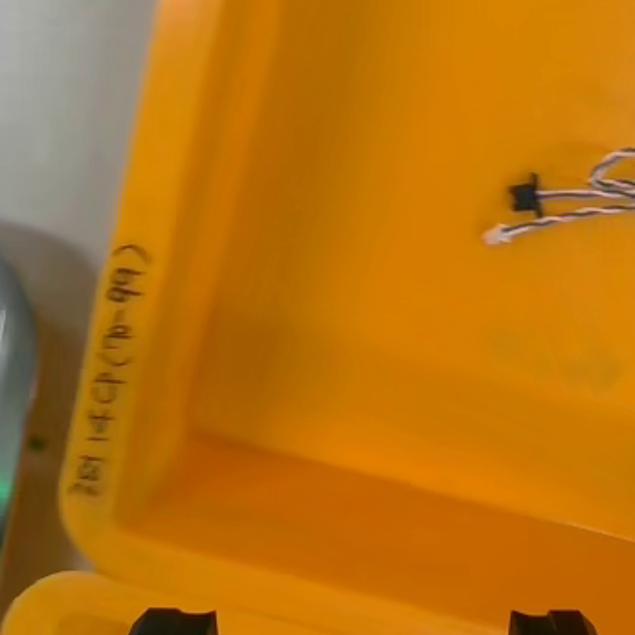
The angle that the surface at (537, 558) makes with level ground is 86 degrees.
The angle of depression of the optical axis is 73 degrees.
